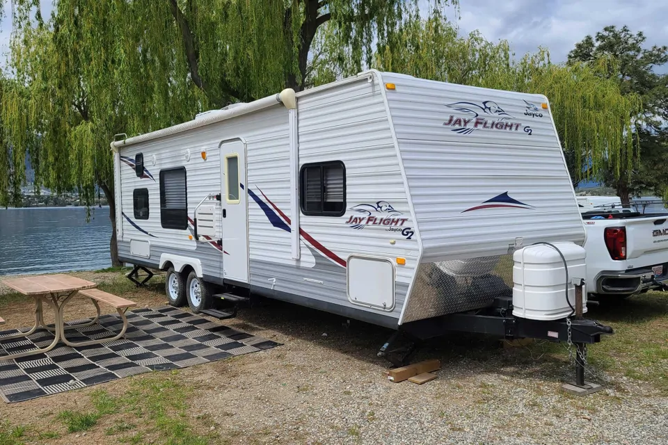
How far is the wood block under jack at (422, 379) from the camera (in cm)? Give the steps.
Endpoints: (411, 382), (435, 373)
True size ≈ 24.1 cm
Apparent size = √((435 − 411)² + (382 − 373)²) = 26 px
Focal length ≈ 560 px
Depth = focal length × true size / apparent size = 560 × 24.1 / 26 = 519.1 cm
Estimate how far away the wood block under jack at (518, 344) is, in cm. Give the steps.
Endpoints: (502, 344), (533, 342)
True size ≈ 33.8 cm
Apparent size = √((533 − 502)² + (344 − 342)²) = 31 px
Depth = focal length × true size / apparent size = 560 × 33.8 / 31 = 610.6 cm
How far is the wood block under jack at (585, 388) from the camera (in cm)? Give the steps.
Endpoints: (563, 390), (602, 387)
True size ≈ 33.1 cm
Apparent size = √((602 − 563)² + (390 − 387)²) = 39 px
Depth = focal length × true size / apparent size = 560 × 33.1 / 39 = 475.3 cm
